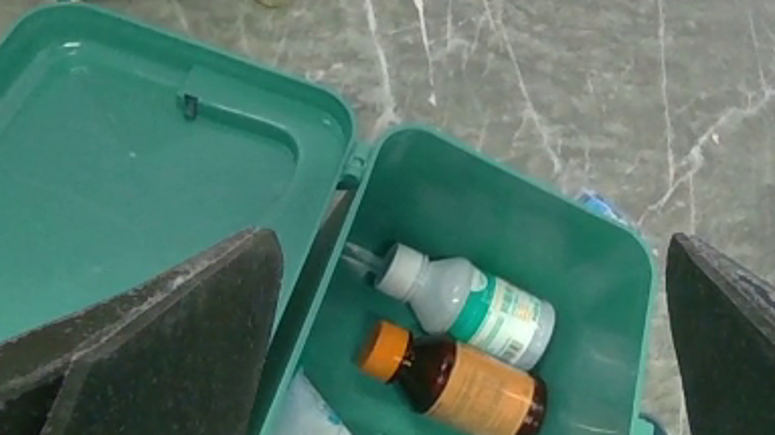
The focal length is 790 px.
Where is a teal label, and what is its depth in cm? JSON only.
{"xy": [474, 308], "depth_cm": 43.3}
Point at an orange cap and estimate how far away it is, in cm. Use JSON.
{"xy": [387, 351], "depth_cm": 40.6}
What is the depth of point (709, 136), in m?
0.66
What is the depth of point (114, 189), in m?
0.34
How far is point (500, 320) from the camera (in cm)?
43.6
